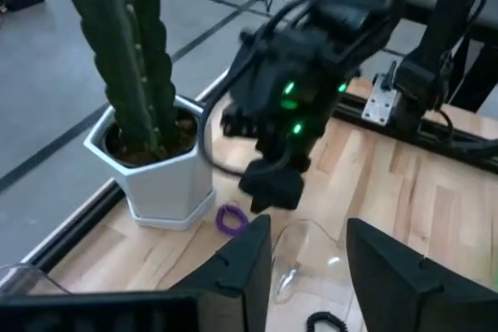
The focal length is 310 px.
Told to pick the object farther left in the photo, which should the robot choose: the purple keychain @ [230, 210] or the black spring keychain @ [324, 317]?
the purple keychain
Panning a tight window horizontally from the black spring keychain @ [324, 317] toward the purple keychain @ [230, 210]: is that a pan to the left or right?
left
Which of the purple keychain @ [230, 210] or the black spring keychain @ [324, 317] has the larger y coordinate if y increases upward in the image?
the purple keychain
